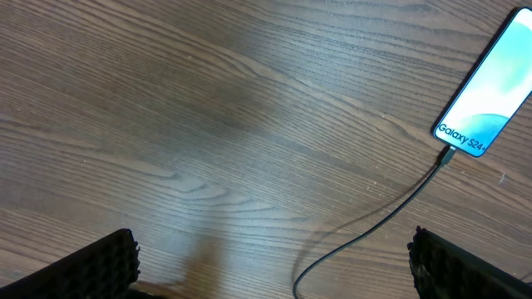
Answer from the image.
How far must the fingertips go to be at the phone? Use inches.
approximately 13.8 in

